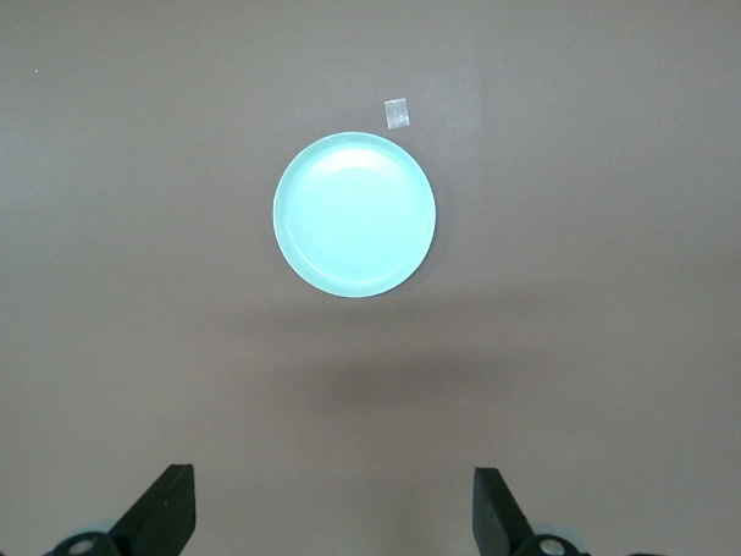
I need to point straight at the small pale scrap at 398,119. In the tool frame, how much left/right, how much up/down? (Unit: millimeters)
To line the gripper up with the small pale scrap at 398,119 in its own frame, it should move 46 millimeters right and 228 millimeters up.
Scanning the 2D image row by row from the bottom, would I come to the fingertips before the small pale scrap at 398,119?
Yes.
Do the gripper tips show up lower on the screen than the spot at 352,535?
No.
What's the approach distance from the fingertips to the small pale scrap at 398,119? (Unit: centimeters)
In the gripper's forward direction, the gap from the tips to the small pale scrap at 398,119 measures 37.8 centimeters.
